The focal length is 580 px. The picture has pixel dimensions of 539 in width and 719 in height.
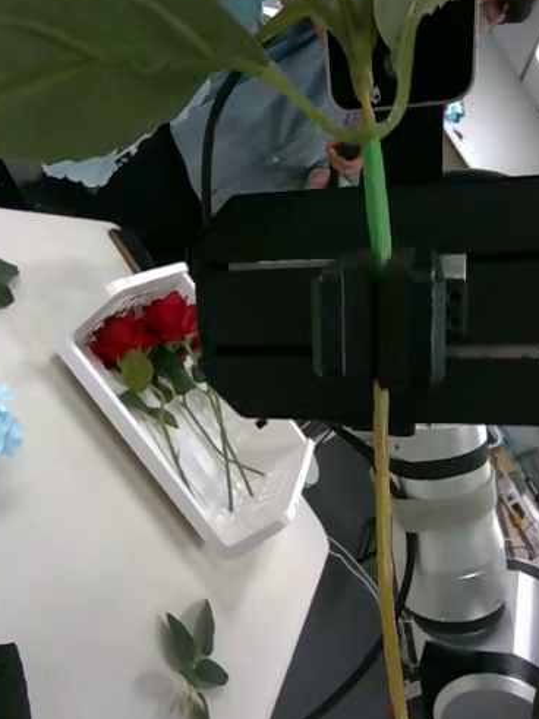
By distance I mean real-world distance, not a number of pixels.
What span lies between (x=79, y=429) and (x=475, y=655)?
1.612 ft

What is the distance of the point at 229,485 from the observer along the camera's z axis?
0.84 m

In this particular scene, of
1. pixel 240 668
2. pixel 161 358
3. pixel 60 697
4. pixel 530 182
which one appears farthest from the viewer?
pixel 161 358

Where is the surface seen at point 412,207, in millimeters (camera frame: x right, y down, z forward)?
(37, -40, 150)

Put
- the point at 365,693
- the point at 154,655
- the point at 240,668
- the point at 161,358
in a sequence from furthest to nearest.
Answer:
the point at 365,693 → the point at 161,358 → the point at 240,668 → the point at 154,655

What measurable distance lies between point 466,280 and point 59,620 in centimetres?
49.6

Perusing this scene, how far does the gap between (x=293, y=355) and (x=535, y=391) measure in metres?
0.07

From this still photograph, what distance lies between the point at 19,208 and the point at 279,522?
1748 millimetres

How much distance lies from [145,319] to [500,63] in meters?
5.12

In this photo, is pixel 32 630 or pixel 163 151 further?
pixel 163 151

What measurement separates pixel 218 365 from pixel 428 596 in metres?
0.26

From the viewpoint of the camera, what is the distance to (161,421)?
30.82 inches

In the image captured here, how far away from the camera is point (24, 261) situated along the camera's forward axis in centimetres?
77.2

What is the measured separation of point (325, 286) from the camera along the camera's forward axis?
101 millimetres

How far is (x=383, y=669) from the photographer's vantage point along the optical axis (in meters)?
2.53

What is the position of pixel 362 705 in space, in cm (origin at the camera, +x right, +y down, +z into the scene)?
(37.2, 138.6, 223.3)

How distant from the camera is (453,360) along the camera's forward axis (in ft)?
0.50

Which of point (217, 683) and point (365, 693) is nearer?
point (217, 683)

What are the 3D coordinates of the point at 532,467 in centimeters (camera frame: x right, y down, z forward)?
(212.4, 87.7, 454.7)

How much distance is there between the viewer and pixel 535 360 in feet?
0.49

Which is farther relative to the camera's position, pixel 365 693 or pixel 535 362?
pixel 365 693

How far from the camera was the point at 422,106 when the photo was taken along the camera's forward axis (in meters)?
0.18

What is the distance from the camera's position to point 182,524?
731 millimetres
